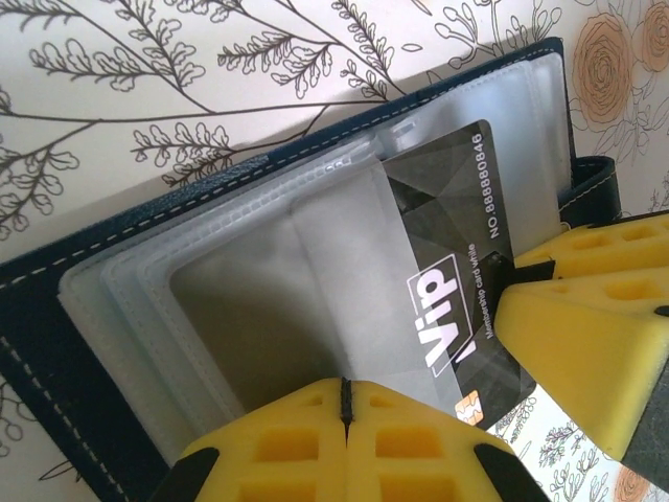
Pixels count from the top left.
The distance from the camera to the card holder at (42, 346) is 0.07 m.
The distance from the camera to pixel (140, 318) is 0.07 m.
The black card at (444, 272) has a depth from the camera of 0.10 m.
